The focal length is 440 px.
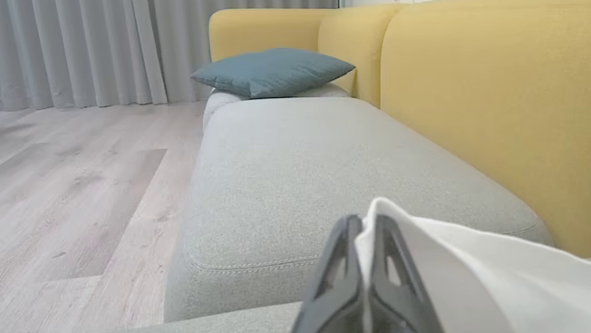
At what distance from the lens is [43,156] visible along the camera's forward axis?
234.3 centimetres

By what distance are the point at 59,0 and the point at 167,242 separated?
9.026 ft

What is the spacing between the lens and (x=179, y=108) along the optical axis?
133.92 inches

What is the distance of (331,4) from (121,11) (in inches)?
60.70

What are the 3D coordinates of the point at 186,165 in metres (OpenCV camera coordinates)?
(-0.481, -0.001, 2.089)

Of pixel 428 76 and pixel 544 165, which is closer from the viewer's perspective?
pixel 544 165

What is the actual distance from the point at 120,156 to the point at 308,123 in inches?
55.05

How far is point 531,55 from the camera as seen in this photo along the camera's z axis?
72.4 cm

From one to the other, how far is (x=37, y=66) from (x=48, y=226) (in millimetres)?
2428

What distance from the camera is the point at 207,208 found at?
2.335ft

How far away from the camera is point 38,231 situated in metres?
1.496

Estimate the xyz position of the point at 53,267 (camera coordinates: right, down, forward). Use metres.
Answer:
(-0.648, 0.274, 1.274)

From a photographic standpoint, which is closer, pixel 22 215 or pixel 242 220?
pixel 242 220

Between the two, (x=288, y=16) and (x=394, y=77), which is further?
(x=288, y=16)

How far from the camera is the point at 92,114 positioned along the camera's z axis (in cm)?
329.7

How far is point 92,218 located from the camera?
61.84 inches

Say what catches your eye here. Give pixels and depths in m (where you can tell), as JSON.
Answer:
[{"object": "teal pillow", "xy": [273, 71], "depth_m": 1.680}, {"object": "white cloth", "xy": [535, 298]}]

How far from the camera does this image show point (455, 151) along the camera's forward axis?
1.008m
